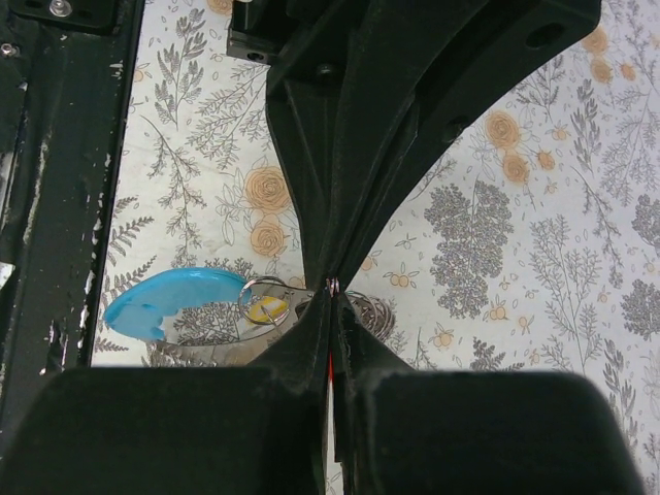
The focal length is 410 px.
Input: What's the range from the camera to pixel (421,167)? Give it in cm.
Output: The camera is 12.8 centimetres from pixel (421,167).
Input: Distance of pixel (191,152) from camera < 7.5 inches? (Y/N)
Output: N
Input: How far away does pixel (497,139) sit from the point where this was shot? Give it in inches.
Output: Roughly 15.3 inches from the viewpoint.
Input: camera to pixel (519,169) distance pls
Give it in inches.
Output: 15.3 inches.
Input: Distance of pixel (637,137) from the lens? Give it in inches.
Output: It's 17.1 inches away.
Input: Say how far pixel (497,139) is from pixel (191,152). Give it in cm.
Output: roughly 28.1 centimetres
